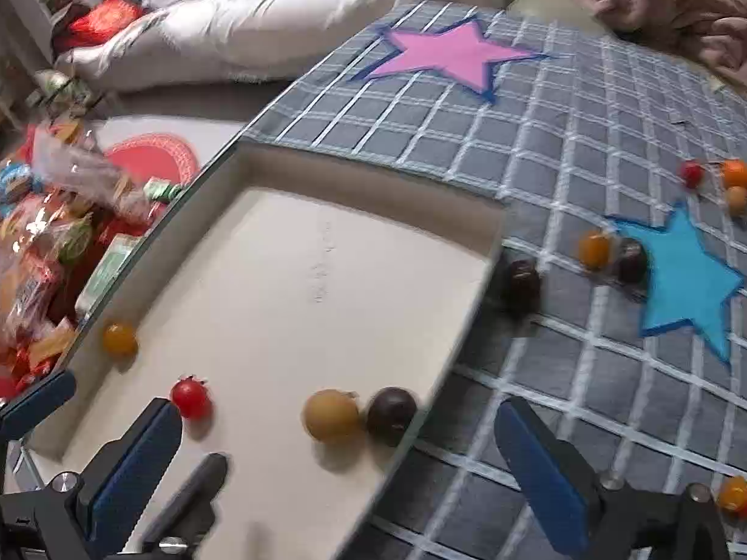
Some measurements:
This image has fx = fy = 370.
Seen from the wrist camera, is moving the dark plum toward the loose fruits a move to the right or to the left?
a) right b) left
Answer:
a
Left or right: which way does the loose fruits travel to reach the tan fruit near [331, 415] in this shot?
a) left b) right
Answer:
a
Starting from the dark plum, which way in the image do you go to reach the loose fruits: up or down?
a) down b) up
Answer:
b
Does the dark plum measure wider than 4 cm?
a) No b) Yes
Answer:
a
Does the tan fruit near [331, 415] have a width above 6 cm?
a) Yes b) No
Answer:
b
